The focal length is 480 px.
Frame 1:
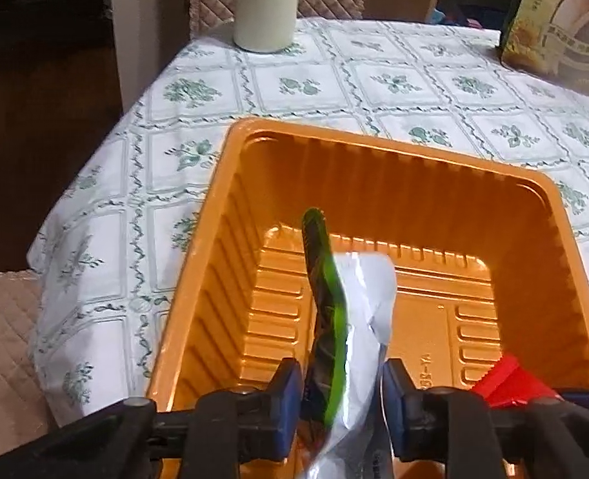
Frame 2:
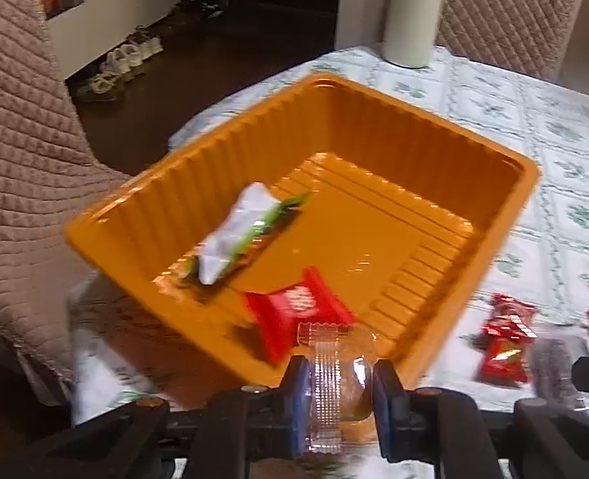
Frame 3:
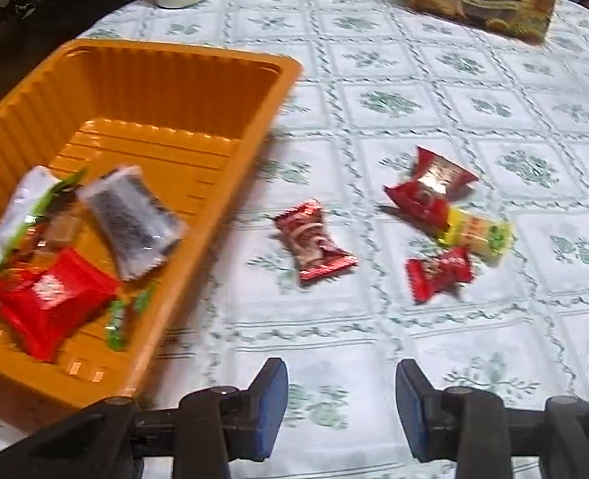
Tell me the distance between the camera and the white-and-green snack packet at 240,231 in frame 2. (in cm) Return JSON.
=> {"value_cm": 32.6}
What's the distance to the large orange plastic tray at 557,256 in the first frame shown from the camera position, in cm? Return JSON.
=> {"value_cm": 25.2}
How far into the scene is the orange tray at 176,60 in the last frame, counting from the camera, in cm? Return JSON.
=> {"value_cm": 34.5}
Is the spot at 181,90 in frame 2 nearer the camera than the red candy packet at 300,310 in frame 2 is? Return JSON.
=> {"value": false}
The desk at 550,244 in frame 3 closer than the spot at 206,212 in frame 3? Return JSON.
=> {"value": false}
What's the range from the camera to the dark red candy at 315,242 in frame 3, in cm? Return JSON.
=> {"value_cm": 28.6}
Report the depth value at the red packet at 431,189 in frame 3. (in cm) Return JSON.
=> {"value_cm": 30.3}
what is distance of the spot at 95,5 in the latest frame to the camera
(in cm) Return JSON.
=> {"value_cm": 238.7}
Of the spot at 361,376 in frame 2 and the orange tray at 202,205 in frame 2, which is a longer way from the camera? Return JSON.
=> {"value": "orange tray at 202,205 in frame 2"}
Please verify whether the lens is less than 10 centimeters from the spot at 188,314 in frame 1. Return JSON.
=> {"value": false}
